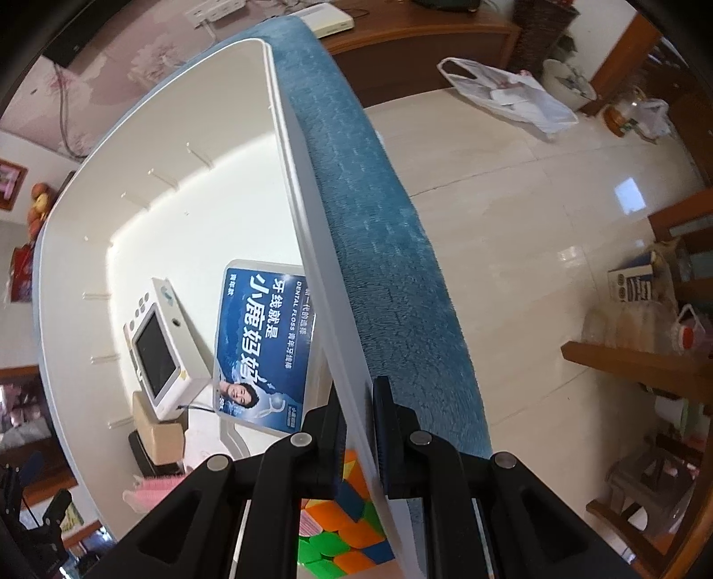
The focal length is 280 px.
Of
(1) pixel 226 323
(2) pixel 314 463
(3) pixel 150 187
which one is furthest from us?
(3) pixel 150 187

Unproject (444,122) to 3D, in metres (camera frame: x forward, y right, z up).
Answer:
(0.800, 0.309, 0.709)

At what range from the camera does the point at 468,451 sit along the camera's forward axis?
5.88 inches

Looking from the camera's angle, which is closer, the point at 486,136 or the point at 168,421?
the point at 168,421

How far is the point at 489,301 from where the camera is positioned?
0.786 m

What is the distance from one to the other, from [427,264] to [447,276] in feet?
2.254

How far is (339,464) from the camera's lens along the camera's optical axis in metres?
0.074

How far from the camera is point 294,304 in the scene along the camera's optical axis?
0.411 ft

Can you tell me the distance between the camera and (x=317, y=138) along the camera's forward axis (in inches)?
6.27

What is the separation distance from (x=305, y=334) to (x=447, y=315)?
0.082 meters

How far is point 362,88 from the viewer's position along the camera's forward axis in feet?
2.362

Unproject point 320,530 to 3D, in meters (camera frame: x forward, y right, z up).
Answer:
(0.100, -0.020, -0.103)

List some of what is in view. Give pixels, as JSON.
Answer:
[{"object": "white bin", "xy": [284, 186]}]

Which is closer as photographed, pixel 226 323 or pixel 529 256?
pixel 226 323

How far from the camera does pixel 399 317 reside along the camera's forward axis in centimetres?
15.4

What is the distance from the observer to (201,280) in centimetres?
16.8

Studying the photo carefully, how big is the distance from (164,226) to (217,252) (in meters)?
0.070

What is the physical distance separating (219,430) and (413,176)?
0.890m
